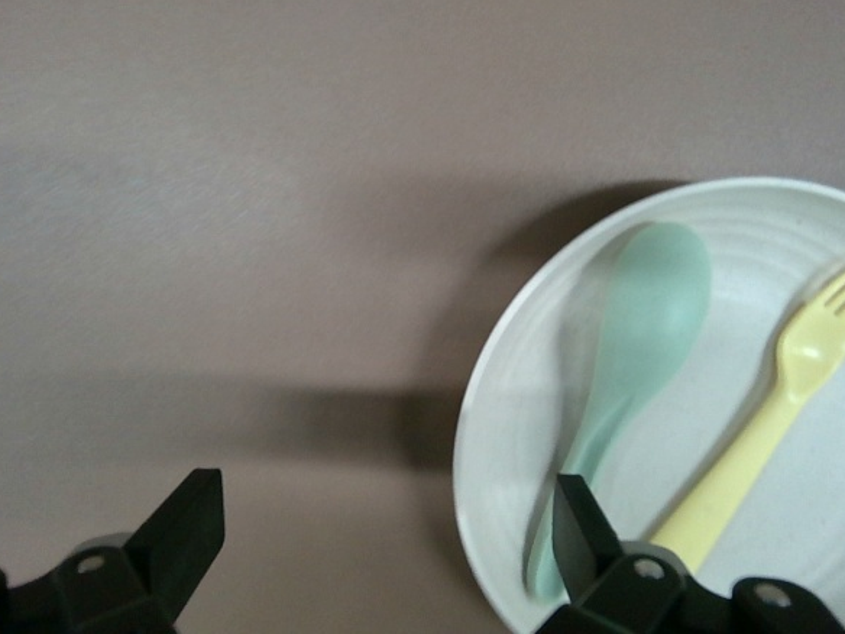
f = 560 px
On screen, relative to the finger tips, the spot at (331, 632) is lower.
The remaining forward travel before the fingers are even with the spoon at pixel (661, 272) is 3cm.
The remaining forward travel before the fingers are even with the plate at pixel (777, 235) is 5cm.
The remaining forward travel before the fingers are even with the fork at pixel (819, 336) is 5cm.
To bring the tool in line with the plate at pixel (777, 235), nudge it right.
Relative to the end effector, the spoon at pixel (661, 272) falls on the right.
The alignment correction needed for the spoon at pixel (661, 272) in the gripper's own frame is 9cm to the right and 7cm up.
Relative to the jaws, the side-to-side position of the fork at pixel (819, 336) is 16cm to the right.
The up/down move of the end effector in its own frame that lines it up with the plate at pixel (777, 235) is 8cm up.
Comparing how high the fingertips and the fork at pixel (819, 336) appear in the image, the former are lower.
